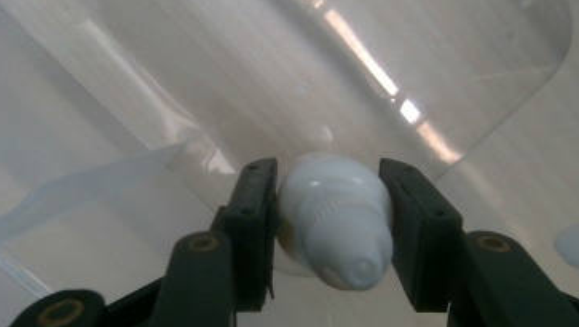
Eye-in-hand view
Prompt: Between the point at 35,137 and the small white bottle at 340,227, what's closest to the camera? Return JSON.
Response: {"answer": "small white bottle at 340,227"}

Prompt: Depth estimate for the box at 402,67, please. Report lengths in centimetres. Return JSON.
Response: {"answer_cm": 15.1}

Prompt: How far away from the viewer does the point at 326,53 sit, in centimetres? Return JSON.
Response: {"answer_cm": 15.1}

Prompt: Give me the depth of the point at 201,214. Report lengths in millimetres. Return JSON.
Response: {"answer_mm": 168}

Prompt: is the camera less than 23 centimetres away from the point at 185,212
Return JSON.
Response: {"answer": true}

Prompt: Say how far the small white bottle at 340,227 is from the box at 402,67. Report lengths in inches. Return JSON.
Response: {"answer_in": 4.1}

